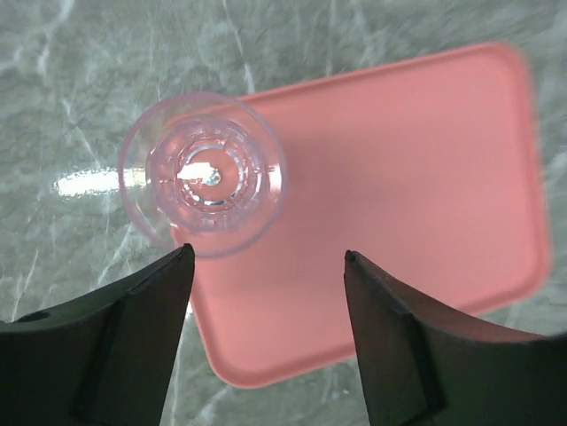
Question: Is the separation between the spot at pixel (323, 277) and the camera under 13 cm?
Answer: no

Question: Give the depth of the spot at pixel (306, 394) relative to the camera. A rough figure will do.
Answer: approx. 30 cm

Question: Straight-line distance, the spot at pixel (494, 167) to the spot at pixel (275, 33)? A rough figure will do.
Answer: approx. 21 cm

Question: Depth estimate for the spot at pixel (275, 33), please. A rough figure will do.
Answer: approx. 26 cm

